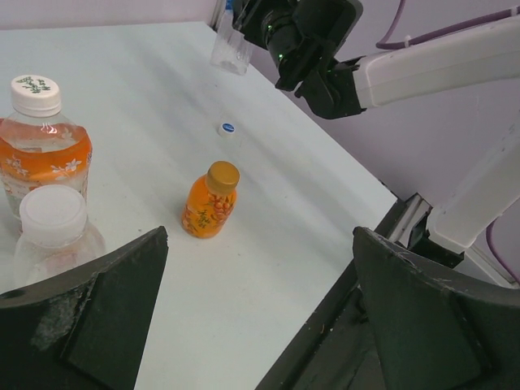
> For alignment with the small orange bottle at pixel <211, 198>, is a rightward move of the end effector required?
nope
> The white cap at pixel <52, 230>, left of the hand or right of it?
left
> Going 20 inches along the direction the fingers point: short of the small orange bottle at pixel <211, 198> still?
nope
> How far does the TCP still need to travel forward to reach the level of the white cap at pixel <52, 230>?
15 millimetres
